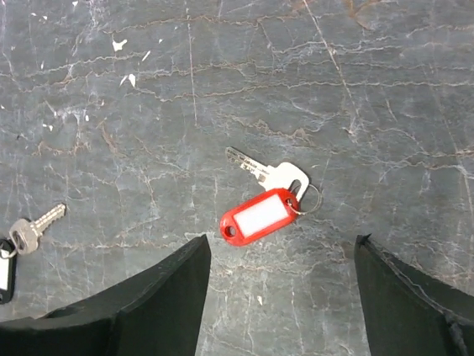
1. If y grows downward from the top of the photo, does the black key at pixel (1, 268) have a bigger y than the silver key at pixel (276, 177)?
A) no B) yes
B
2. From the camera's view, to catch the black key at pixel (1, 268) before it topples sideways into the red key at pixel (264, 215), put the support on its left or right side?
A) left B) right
B
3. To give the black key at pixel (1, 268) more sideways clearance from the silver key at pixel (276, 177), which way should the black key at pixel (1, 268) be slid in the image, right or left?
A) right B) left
B
